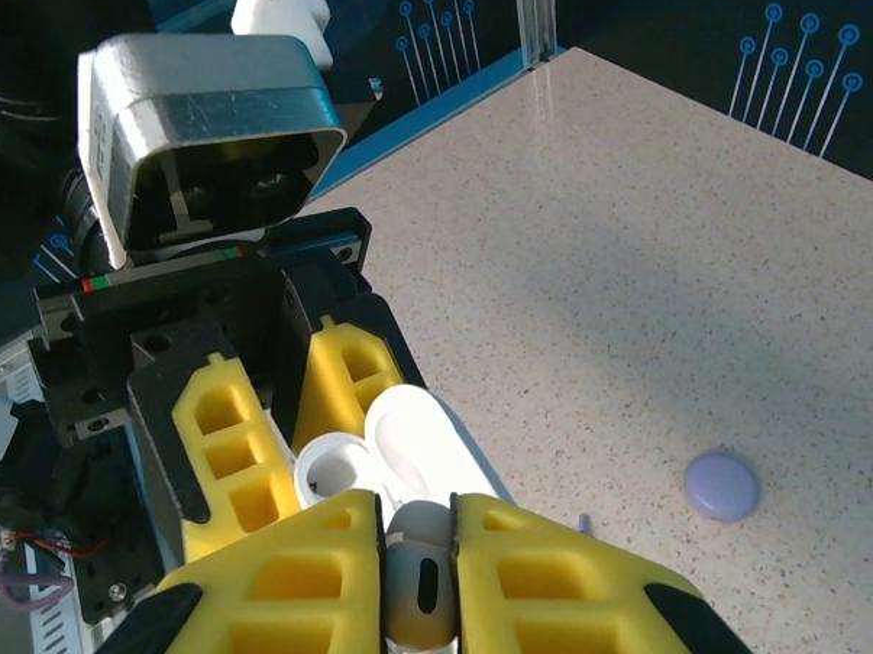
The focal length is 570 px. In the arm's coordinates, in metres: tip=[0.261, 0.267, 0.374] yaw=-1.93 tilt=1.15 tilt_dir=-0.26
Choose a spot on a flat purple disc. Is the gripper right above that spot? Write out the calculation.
Flat purple disc: at (724, 485)
Going straight down, the gripper lands at: (420, 522)
Gap right in the image ≈ 0.151 m
Gap up in the image ≈ 0.125 m
Image right, in the arm's axes = (cos(yaw), sin(yaw)) = (cos(-1.93), sin(-1.93)) = (-0.352, -0.936)
Image up, in the arm's axes = (-sin(yaw), cos(yaw)) = (0.936, -0.352)
Move = gap right × image right + gap up × image up = 0.151 × (-0.352, -0.936) + 0.125 × (0.936, -0.352) = (0.064, -0.185) m
Target = tip + move = (0.261, 0.267) + (0.064, -0.185) = (0.325, 0.082) m
Distance to move = √(0.064² + (-0.185)²) = 0.196 m
Lined up (within 0.02 m)? 0.196 ≥ 0.02, so no
